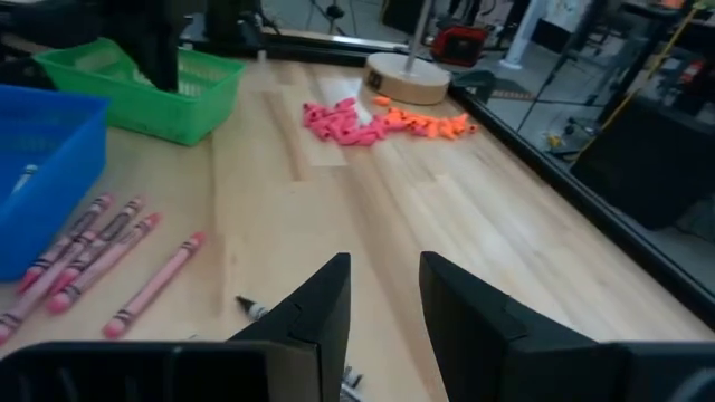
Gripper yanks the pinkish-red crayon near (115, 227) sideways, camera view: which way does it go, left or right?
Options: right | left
right
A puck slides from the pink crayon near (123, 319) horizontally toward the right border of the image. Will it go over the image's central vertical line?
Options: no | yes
yes
